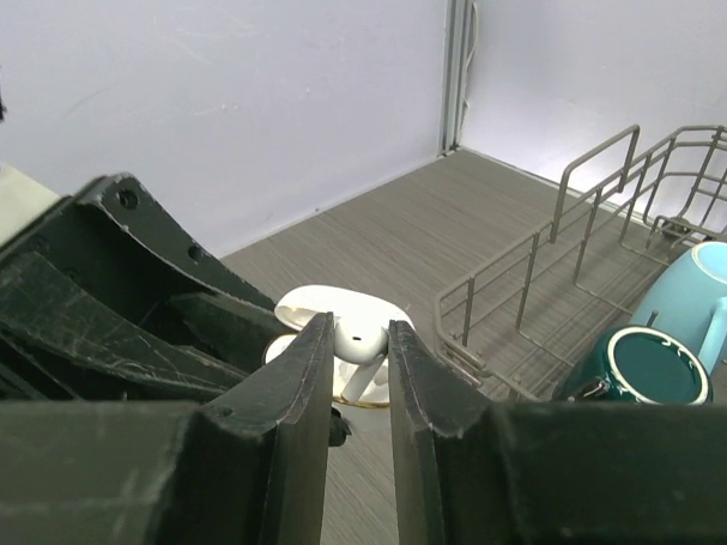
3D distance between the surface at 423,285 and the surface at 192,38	0.41 m
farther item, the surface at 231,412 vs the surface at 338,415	the surface at 338,415
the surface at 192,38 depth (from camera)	0.56 m
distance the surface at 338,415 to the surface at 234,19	0.57 m
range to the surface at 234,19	0.58 m
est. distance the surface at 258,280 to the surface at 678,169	0.57 m
